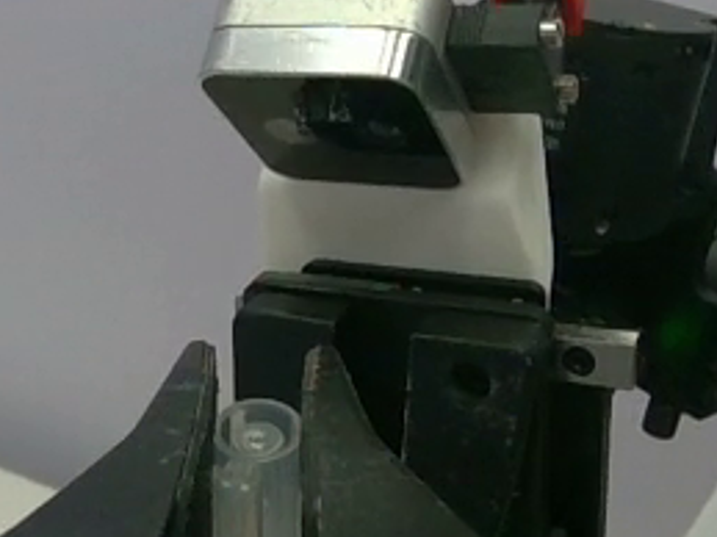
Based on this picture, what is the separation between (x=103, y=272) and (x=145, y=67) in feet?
0.55

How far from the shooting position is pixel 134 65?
31.88 inches

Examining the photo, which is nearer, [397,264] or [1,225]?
[397,264]

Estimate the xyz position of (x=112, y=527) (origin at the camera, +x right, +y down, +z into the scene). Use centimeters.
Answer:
(-2.1, 2.2, 9.0)

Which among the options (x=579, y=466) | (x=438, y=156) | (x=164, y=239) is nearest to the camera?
(x=438, y=156)

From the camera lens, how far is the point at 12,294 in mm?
881

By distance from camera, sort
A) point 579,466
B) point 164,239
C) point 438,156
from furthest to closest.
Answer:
1. point 164,239
2. point 579,466
3. point 438,156

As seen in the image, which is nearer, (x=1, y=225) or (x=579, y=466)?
(x=579, y=466)

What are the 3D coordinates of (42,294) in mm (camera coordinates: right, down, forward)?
(-258, 21, 874)

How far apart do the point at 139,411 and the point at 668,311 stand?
63.8 cm

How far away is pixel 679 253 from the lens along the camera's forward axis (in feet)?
0.97

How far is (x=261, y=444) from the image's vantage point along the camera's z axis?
0.13 m

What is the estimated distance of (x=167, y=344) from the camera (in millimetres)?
855

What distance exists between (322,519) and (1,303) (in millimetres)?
844

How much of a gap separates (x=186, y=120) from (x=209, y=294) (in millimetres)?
135

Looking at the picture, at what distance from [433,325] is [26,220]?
733 mm

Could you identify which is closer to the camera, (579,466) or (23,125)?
(579,466)

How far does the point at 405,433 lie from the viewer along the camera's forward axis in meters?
0.19

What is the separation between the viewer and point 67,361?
881 millimetres

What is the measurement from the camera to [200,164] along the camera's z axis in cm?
81.5

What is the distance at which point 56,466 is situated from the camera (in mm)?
906

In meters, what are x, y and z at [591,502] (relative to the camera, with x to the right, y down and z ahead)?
(0.045, 0.045, 0.212)
